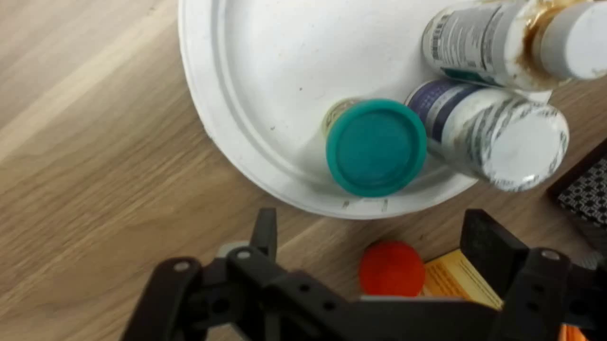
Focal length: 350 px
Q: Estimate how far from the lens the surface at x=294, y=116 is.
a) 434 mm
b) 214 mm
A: b
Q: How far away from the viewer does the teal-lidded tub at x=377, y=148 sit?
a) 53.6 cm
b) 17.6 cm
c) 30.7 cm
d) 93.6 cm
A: b
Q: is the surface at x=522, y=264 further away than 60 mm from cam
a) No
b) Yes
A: b
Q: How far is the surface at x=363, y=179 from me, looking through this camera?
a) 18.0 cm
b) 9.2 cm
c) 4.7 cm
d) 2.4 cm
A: a
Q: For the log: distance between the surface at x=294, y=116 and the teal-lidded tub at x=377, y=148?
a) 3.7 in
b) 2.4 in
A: b
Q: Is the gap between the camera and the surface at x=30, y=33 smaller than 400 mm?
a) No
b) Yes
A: b
